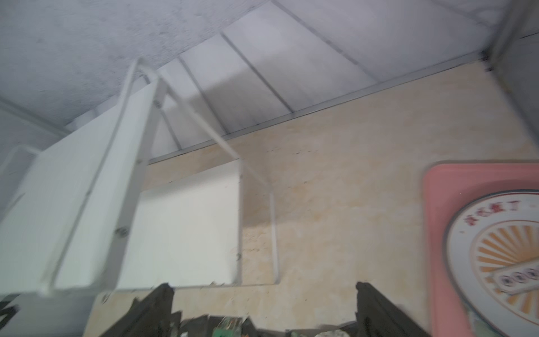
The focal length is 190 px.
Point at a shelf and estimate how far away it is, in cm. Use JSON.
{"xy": [187, 221], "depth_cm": 34.4}
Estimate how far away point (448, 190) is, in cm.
32.3
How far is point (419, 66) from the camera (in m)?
0.439
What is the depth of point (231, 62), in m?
0.450
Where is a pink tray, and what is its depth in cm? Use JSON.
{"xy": [437, 204], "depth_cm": 32.4}
